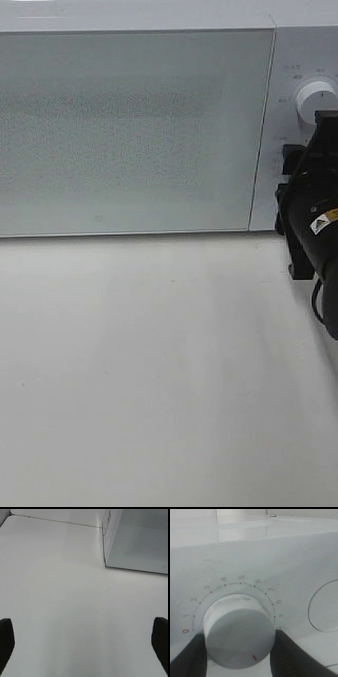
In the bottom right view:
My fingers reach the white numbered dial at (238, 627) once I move 2 millimetres to the right, 18 millimetres up and 9 millimetres back.
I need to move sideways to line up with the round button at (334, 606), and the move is 61 millimetres to the right.
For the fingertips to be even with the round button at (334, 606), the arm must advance 16 millimetres.
